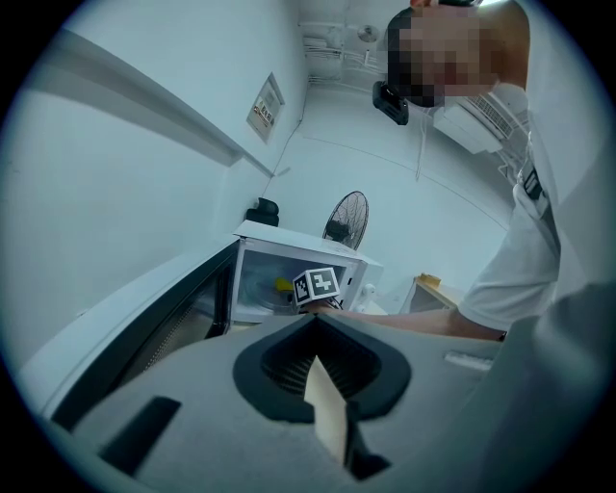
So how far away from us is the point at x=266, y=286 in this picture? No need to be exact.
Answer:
The point at x=266, y=286 sits about 50 centimeters away.
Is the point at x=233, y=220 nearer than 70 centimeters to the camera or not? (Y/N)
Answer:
N
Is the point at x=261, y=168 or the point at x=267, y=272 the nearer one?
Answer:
Going with the point at x=267, y=272.
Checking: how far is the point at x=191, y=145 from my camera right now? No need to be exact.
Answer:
Looks like 66 centimeters.
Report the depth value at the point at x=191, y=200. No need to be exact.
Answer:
It's 83 centimeters away.
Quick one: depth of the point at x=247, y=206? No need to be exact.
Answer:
The point at x=247, y=206 sits about 144 centimeters away.
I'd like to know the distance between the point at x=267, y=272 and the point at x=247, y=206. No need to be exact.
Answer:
Close to 110 centimeters.
